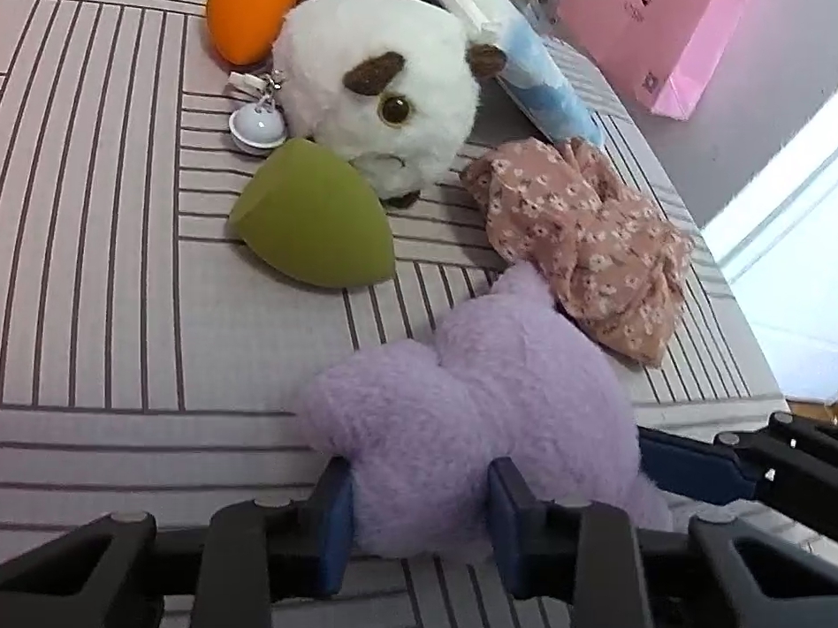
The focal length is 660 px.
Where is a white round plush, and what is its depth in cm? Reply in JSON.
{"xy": [387, 86], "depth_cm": 19.3}
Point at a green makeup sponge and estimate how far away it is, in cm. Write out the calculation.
Location: (316, 218)
Opposite edges: (252, 177), (395, 273)
Apparent size = sqrt((395 - 252)**2 + (273 - 177)**2) = 172 px
Physical size ~ 5.4 cm
Depth = focal length * physical size / apparent size = 660 * 5.4 / 172 = 20.7 cm
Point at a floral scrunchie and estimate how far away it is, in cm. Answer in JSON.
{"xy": [590, 236], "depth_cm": 22.2}
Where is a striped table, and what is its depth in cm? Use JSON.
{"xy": [78, 342], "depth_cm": 16.5}
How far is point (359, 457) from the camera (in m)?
0.15
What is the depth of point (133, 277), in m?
0.18
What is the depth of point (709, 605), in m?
0.08
